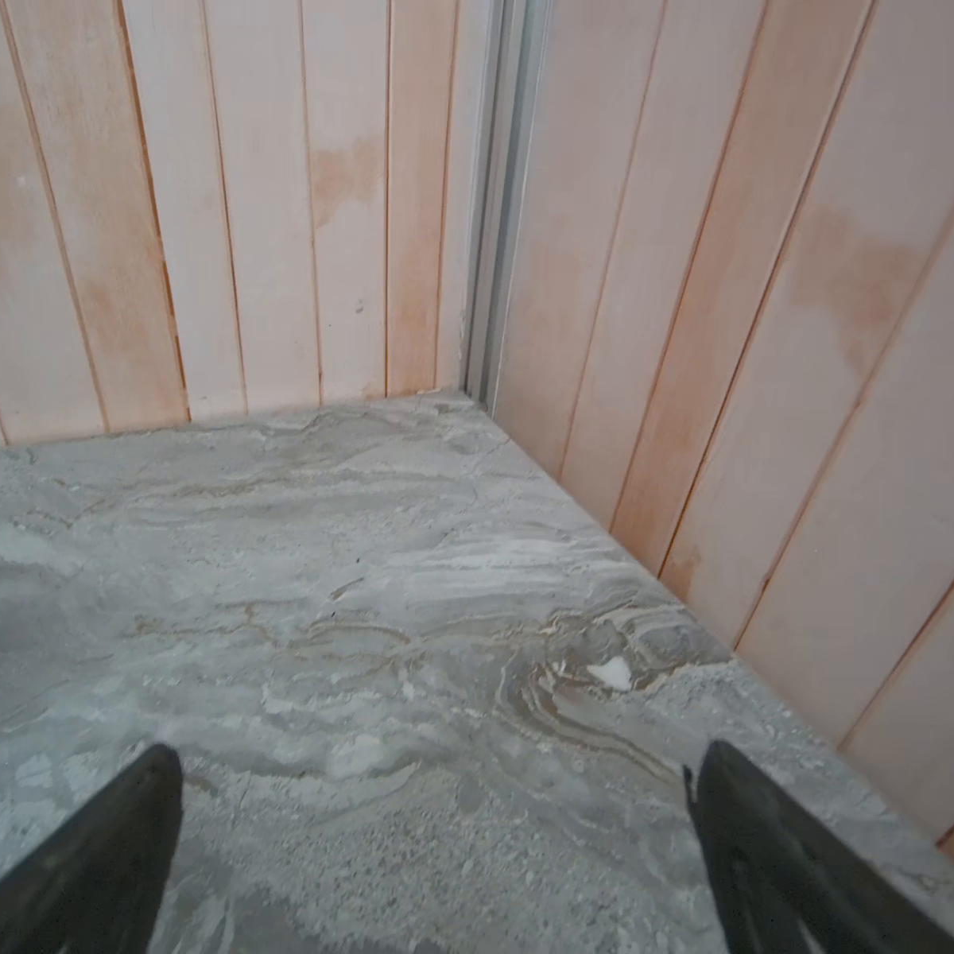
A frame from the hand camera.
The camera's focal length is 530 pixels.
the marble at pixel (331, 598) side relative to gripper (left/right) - Left.
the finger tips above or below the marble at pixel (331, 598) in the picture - Below.
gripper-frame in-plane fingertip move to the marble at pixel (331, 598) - 5.5 cm left and 10.4 cm down.
